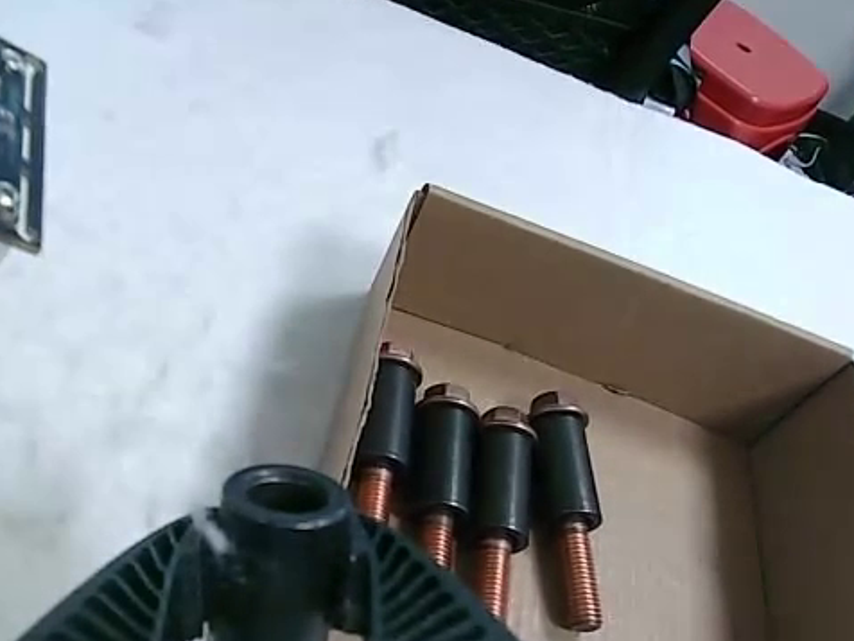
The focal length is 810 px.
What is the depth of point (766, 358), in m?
0.261
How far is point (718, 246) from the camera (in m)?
0.354
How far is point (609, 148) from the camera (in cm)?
37.7
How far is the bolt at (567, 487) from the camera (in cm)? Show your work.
Actual span ≈ 7.3 cm
Opposite edges: (554, 393), (588, 631)
Apparent span = √((588 − 554)² + (631 − 393)²) = 240 px
Depth = focal length × actual span / apparent span = 810 × 7.3 / 240 = 24.6 cm
